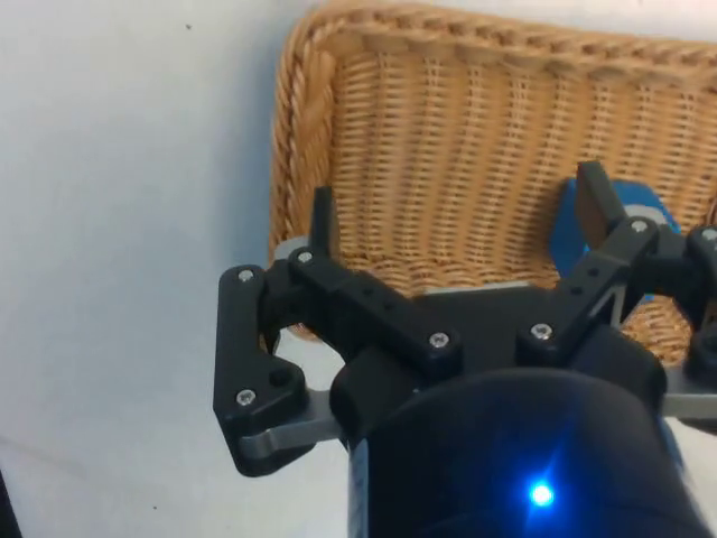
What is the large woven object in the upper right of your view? It is a wicker basket.
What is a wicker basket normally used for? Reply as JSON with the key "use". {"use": "holding, storing or carrying things"}
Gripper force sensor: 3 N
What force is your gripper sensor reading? My gripper force sensor reads 3 N.
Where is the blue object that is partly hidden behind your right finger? The blue object is inside the basket.
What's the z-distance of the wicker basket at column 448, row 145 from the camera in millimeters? 393 mm
